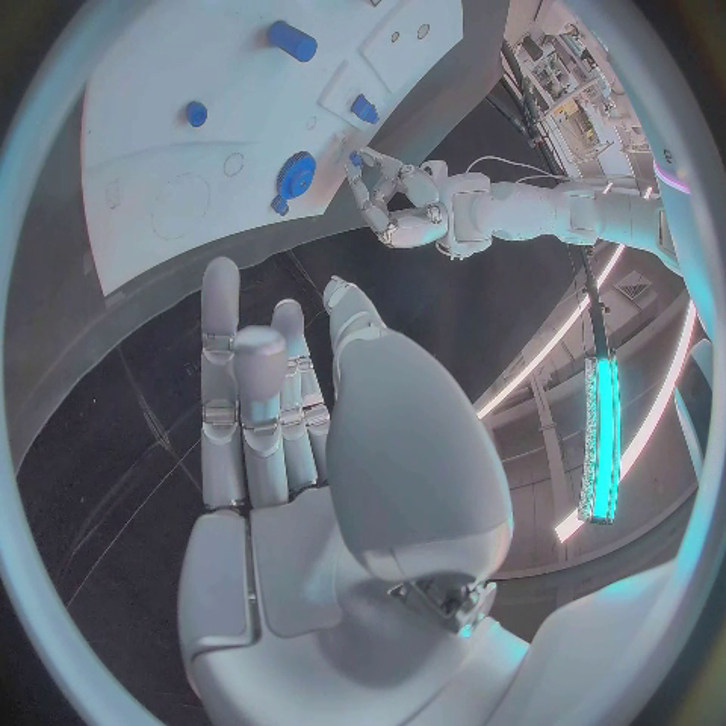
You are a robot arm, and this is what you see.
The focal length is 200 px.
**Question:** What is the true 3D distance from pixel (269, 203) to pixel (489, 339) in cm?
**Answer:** 108.6 centimeters

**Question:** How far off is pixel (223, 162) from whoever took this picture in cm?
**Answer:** 13.6 centimeters

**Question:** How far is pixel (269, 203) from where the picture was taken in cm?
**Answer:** 24.6 centimeters

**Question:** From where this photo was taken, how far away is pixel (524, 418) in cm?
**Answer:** 216.6 centimeters

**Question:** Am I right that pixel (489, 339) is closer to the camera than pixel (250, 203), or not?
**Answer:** no

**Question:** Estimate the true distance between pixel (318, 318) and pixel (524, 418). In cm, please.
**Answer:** 284.3 centimeters

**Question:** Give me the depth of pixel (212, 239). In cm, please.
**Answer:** 20.5 centimeters

